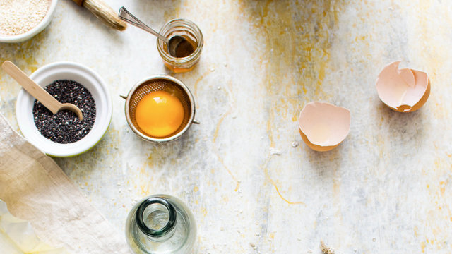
The bowl of chia seeds near (66, 121) is roughly 8.2 cm across.
The 3D distance between the metal sieve near (164, 87) and the bowl of chia seeds near (66, 121) comes to 9.1 cm.
The physical width of the cracked eggshell half near (402, 87) comes out to 4.8 cm.
To fit around the small white bowl near (85, 82), the fingers should spread 8.2 cm.
The real width of the metal sieve is roughly 6.5 cm.
